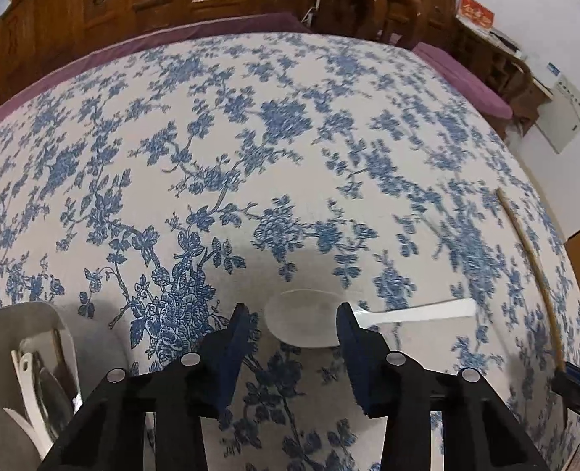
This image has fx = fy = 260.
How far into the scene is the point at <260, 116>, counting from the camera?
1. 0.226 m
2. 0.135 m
1. 0.226 m
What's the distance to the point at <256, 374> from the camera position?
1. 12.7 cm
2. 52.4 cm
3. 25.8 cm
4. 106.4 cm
1. 12.7 cm
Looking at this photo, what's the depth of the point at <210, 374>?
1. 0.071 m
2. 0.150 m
1. 0.071 m
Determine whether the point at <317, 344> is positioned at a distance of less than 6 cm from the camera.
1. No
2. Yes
1. No
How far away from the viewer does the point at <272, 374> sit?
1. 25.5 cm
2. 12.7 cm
2. 12.7 cm
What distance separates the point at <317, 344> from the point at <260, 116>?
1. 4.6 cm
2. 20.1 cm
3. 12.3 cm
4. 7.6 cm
2. 20.1 cm
